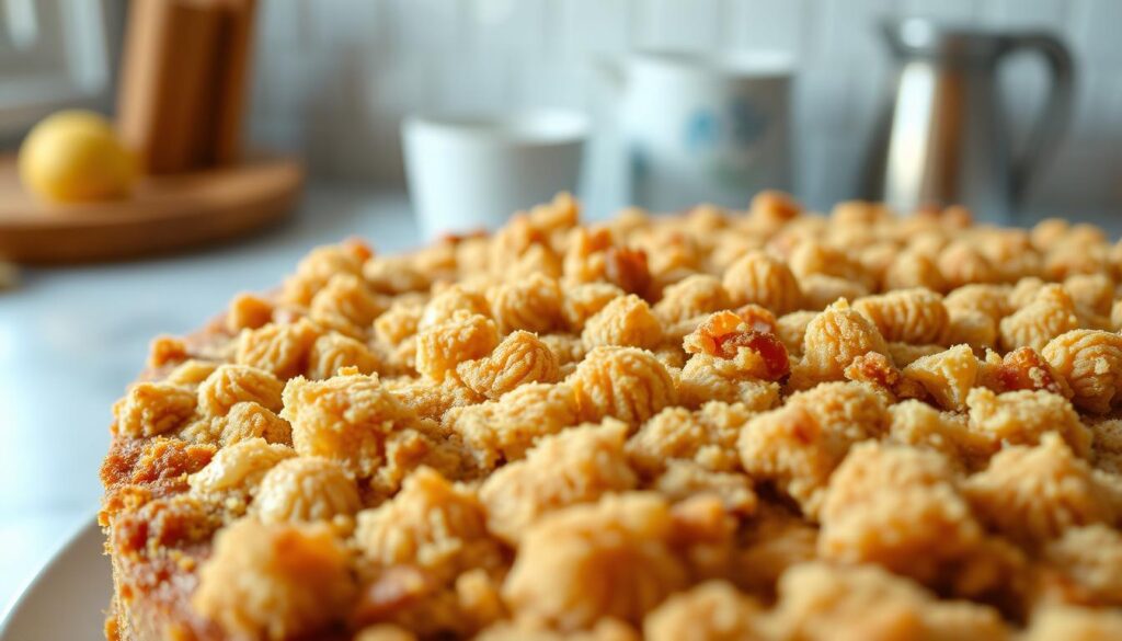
1. Compute the depth of the white ceramic mug at (702, 126) in camera coordinates. Round it.
Somewhere near 103 cm.
2. what is distance between the white ceramic mug at (702, 126) and the stainless steel jug at (961, 119)
Round it.
That's roughly 15 cm.
3. How far away from the viewer does the pitcher handle sit? Round it.
Depth: 102 cm.
4. Which object has the greater depth, the spot at pixel (20, 99) or the stainless steel jug?
The spot at pixel (20, 99).
5. Please give distance of the yellow lemon at (76, 159) from the pitcher handle at (1049, 112). Round it.
About 58 cm, straight-line.
